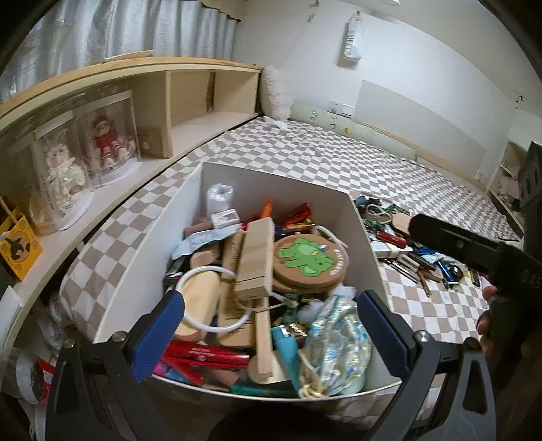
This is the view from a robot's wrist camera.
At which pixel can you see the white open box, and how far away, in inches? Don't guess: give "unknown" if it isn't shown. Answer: (261, 178), 13.2 inches
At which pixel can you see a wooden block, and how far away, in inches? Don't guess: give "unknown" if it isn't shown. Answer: (256, 258), 9.1 inches
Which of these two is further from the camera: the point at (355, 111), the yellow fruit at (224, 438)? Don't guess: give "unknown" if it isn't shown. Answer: unknown
